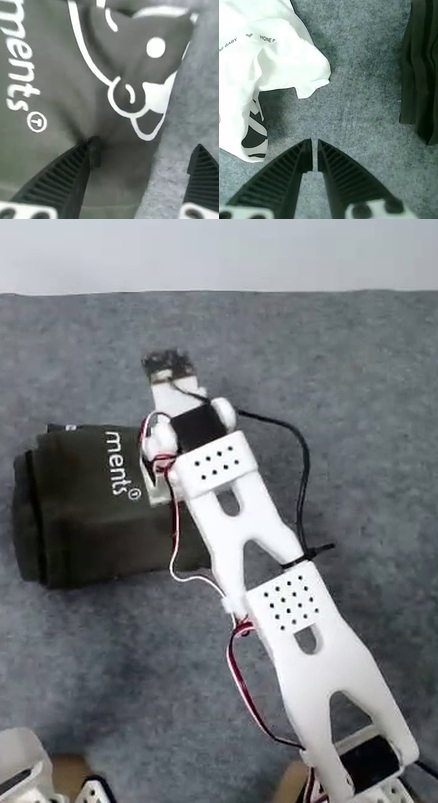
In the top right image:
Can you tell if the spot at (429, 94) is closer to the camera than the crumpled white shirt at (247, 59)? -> no
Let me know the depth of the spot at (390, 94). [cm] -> 23.7cm
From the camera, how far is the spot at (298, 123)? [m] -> 0.249m
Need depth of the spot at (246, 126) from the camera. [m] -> 0.182m
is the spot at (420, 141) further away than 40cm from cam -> no
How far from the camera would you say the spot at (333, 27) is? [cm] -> 23.4cm
